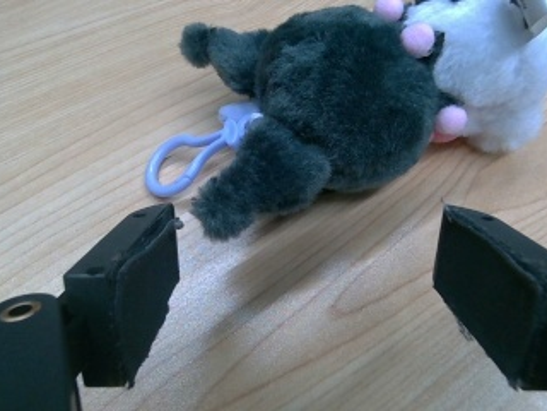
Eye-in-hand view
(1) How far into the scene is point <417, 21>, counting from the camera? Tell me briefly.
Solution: Depth: 11.7 cm.
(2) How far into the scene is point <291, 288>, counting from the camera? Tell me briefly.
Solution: Depth: 12.2 cm.
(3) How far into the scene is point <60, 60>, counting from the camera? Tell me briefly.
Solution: Depth: 19.7 cm.
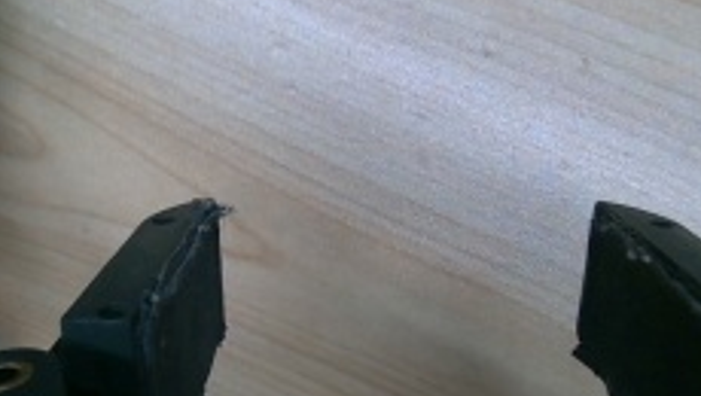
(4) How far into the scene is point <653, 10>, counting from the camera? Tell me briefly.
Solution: Depth: 13.8 cm.
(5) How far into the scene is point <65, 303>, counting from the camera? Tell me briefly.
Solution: Depth: 12.3 cm.
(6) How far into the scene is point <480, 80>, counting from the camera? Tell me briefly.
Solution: Depth: 13.4 cm.
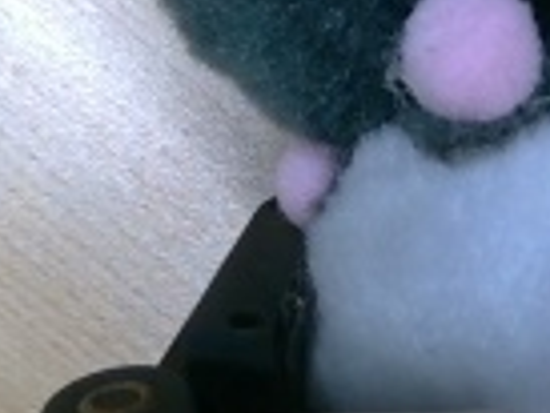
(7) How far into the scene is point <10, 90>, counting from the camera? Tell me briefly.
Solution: Depth: 12.6 cm.
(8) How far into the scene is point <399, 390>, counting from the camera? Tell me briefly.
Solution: Depth: 6.6 cm.
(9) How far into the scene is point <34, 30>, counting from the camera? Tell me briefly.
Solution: Depth: 12.4 cm.
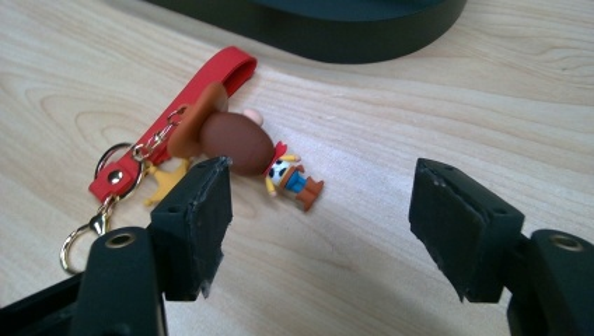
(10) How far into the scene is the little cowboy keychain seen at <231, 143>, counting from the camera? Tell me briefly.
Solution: Depth: 13.2 cm.
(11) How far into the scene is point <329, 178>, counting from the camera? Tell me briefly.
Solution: Depth: 14.6 cm.
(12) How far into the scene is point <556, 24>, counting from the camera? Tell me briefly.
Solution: Depth: 17.5 cm.
